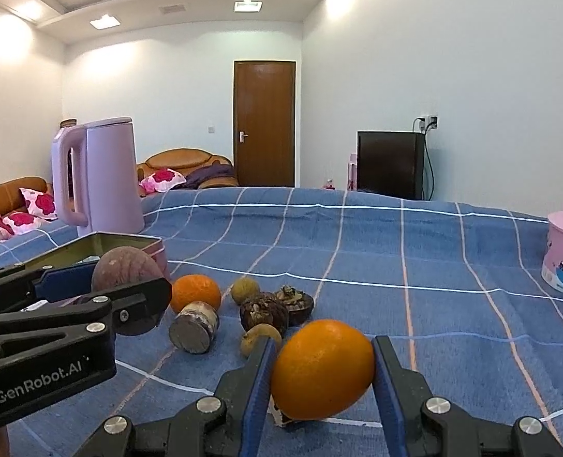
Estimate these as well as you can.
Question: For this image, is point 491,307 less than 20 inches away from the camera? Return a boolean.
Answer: True

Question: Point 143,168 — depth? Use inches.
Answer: The depth is 145.2 inches.

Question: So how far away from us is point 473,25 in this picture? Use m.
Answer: I'd say 1.101 meters.

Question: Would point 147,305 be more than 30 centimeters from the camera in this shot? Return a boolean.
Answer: False

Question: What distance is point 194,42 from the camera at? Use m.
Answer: That's 3.865 meters.

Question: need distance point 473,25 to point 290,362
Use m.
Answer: 1.710 meters

